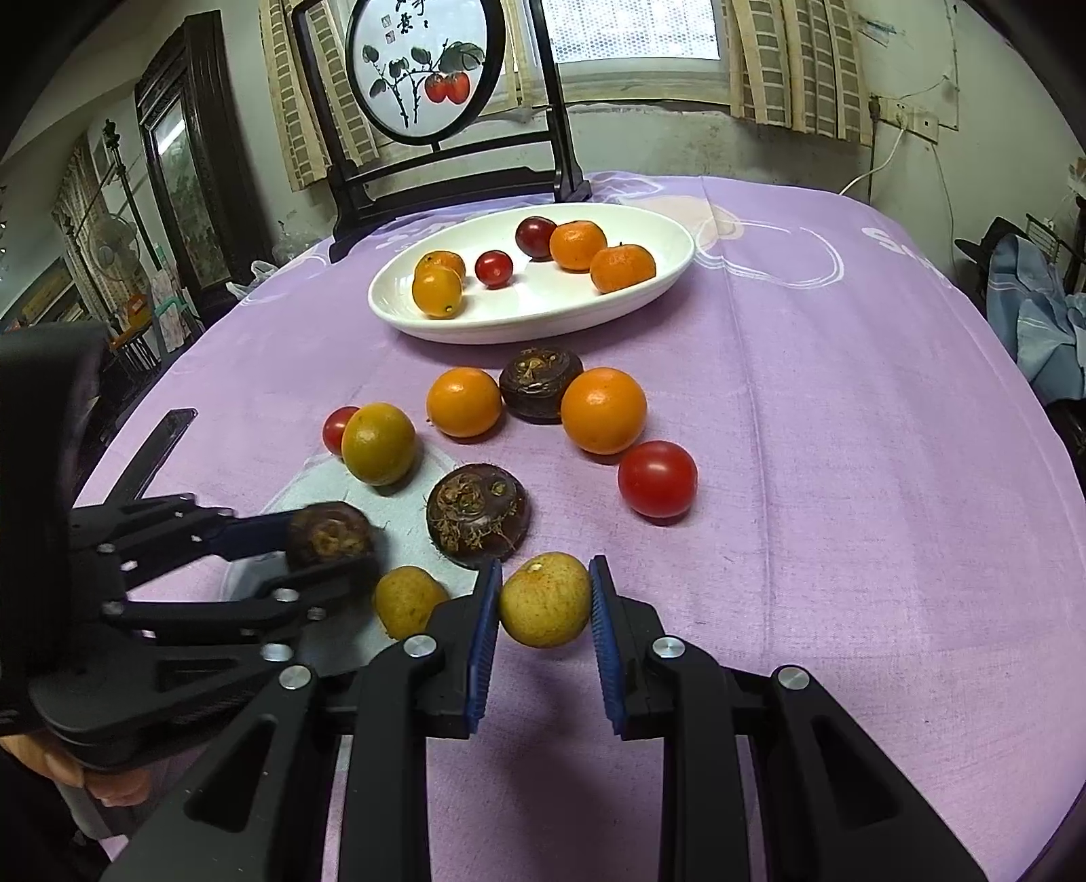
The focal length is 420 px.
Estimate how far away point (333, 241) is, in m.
0.545
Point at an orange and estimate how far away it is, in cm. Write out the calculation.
Pixel: (605, 406)
Edge pixels: (573, 441), (634, 380)
Apparent span = √((634 - 573)² + (441 - 380)²) = 86 px
Actual span ≈ 3.7 cm
Distance = focal length × actual span / apparent span = 420 × 3.7 / 86 = 18.1 cm
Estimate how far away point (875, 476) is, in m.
0.146
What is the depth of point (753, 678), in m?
0.070
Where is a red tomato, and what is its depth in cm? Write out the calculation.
Pixel: (658, 473)
Edge pixels: (618, 479), (696, 479)
Apparent span = 696 - 618 = 78 px
Actual span ≈ 3.0 cm
Distance = focal length × actual span / apparent span = 420 × 3.0 / 78 = 16.2 cm
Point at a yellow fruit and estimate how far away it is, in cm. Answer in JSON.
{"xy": [544, 604], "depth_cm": 10.1}
